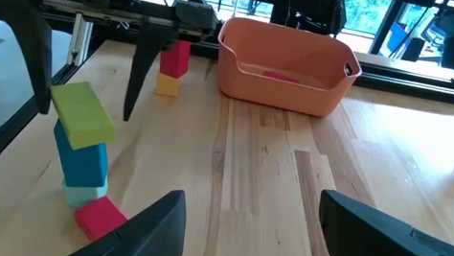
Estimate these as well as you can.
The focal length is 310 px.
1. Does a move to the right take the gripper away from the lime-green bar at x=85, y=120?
yes
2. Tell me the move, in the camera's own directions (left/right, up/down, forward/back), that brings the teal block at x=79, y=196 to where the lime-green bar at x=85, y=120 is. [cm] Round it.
3 centimetres right, 6 centimetres up, 6 centimetres back
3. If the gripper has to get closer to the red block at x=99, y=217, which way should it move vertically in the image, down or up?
down
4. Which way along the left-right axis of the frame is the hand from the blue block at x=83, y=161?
right
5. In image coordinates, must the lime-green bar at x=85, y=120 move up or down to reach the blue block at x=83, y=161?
down
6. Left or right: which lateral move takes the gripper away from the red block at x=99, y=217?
right
